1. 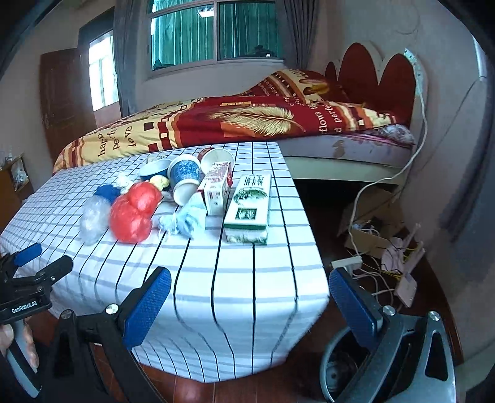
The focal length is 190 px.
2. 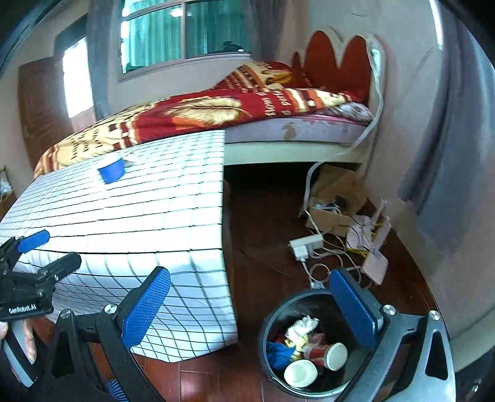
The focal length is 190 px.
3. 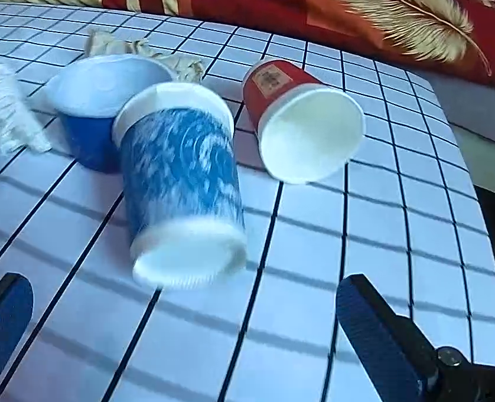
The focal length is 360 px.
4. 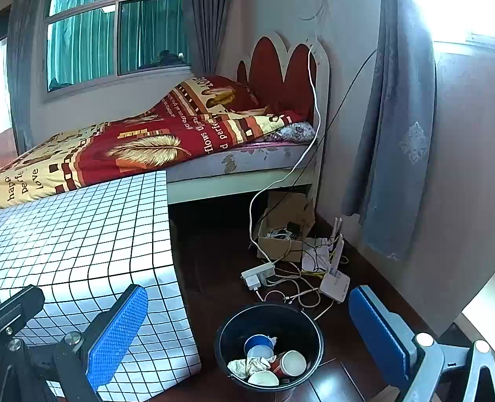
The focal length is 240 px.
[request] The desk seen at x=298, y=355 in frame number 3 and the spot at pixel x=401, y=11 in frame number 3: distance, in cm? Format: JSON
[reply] {"estimate_cm": 45.3}
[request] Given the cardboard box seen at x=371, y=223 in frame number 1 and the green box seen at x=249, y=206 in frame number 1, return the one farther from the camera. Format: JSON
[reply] {"estimate": "cardboard box"}
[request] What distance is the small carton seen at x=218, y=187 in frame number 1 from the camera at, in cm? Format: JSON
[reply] {"estimate_cm": 27.1}
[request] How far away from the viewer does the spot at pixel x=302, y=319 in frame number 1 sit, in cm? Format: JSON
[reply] {"estimate_cm": 20.8}
